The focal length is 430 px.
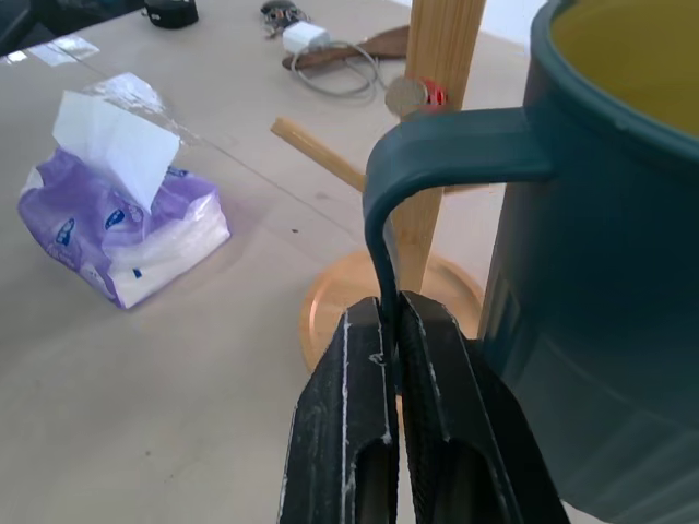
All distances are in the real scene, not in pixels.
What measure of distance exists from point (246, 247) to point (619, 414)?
0.27 metres

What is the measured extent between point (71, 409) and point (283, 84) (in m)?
0.37

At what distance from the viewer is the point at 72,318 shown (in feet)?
0.91

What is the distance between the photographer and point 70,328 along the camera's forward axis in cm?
27.4

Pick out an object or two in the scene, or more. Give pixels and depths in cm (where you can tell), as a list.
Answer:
- mug [612, 218]
- red-tipped peg [415, 96]: 15.0 cm

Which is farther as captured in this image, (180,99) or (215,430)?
(180,99)

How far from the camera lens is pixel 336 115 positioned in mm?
428

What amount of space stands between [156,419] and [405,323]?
0.686 feet

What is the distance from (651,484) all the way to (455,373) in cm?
6.0

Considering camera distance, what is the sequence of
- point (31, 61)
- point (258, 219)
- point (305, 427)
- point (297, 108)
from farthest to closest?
point (31, 61)
point (297, 108)
point (258, 219)
point (305, 427)

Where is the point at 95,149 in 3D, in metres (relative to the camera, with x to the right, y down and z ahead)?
(-0.168, -0.077, 0.284)

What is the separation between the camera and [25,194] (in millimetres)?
287

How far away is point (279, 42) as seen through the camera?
52.3cm

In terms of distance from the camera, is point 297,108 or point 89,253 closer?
point 89,253

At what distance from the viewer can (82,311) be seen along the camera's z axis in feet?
0.92

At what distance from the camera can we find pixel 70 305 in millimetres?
284

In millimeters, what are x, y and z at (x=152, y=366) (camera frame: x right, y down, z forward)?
(-117, 63, 260)

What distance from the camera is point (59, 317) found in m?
0.28
